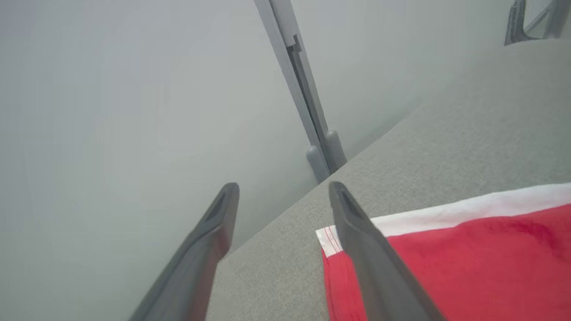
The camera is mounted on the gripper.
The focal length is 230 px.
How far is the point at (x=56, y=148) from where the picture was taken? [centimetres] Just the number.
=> 32.8
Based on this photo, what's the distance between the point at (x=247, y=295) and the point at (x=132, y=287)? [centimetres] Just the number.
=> 36.7
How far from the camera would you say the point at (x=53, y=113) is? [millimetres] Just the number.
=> 315
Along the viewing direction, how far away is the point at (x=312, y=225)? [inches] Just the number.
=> 11.0
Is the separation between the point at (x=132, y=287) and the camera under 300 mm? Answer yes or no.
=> no
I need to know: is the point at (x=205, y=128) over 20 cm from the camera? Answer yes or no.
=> yes
